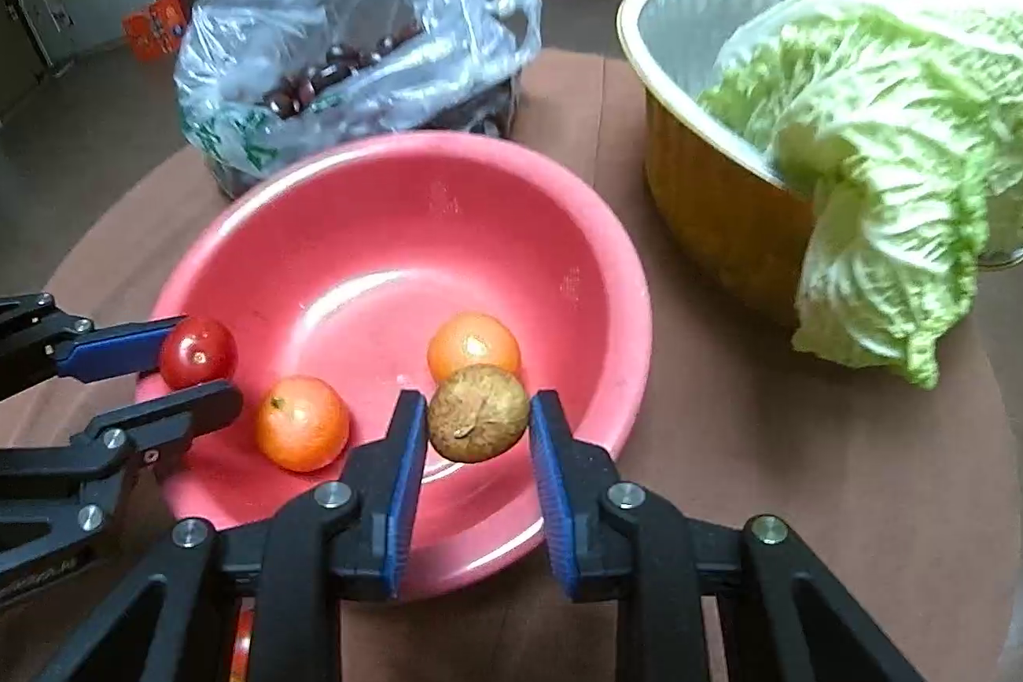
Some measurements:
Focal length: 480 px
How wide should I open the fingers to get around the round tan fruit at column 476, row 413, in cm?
2.5 cm

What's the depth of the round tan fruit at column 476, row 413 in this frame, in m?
0.112 m

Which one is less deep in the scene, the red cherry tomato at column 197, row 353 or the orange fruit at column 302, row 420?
The red cherry tomato

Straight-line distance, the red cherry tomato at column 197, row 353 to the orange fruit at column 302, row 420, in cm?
4.8 cm

